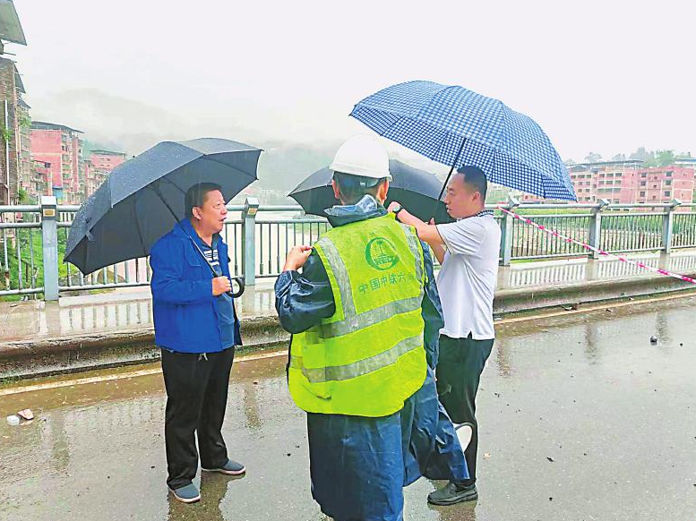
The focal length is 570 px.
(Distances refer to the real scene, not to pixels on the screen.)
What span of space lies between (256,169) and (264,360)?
2642 mm

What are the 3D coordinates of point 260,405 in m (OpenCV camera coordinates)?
(-0.69, 1.14, 4.52)

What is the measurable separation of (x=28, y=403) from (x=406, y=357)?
3532 millimetres

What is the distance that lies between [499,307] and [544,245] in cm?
312

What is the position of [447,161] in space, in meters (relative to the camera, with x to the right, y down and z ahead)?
(0.59, -0.58, 3.38)

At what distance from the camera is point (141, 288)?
773 centimetres

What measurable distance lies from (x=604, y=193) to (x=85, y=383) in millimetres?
10487

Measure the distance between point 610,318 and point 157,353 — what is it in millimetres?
5885

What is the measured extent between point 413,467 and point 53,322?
15.2 feet

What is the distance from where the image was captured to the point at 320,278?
6.54 feet

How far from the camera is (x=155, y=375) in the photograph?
509 cm

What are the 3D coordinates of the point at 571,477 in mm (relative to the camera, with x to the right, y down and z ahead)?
(1350, 1309, 3469)

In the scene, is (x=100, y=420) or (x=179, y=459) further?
(x=100, y=420)

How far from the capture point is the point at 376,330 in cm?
203

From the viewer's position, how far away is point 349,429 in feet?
6.76

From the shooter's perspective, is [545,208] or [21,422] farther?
[545,208]

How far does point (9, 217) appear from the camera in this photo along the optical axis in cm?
1994

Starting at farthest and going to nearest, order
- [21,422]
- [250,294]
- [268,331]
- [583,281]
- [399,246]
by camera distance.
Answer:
[583,281] > [250,294] > [268,331] > [21,422] > [399,246]

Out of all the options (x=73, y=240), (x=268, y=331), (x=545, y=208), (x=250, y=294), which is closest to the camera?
(x=73, y=240)

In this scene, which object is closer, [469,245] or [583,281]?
[469,245]

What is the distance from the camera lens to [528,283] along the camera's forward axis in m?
8.65

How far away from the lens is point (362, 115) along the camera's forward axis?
3387mm

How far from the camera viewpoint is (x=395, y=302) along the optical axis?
81.5 inches
